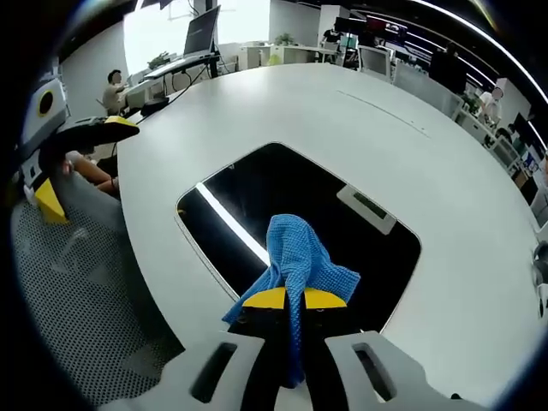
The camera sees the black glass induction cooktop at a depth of 16.7 cm.
